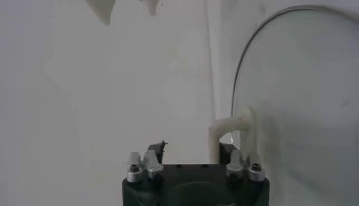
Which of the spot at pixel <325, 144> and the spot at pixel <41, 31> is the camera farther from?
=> the spot at pixel <41, 31>
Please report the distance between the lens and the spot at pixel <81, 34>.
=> It's roughly 49.8 cm from the lens.
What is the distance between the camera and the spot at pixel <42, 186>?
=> Looks like 49.5 cm.
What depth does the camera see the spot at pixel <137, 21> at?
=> About 50.8 cm.
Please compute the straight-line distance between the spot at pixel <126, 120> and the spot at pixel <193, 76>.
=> They're about 22.6 cm apart.
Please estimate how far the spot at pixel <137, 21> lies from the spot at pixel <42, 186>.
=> I'd say 51.9 cm.
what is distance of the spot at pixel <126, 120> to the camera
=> I'd say 51.5 cm.
